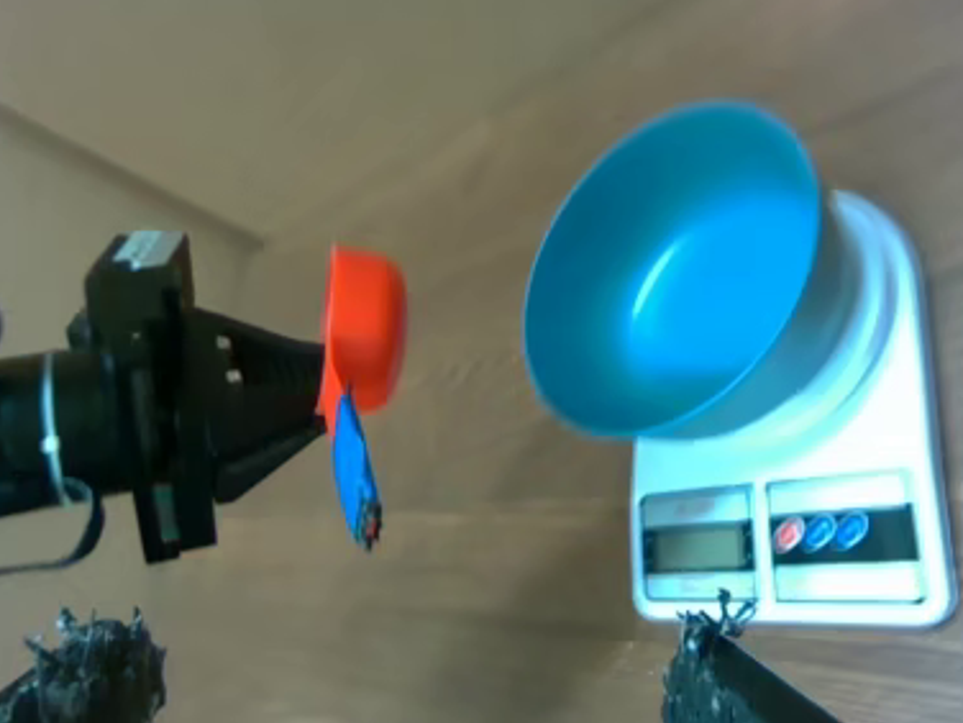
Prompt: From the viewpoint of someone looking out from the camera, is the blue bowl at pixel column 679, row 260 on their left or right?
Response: right

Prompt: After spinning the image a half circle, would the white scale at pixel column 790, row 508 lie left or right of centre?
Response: left

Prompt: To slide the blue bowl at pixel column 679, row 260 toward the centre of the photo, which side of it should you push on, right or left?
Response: right

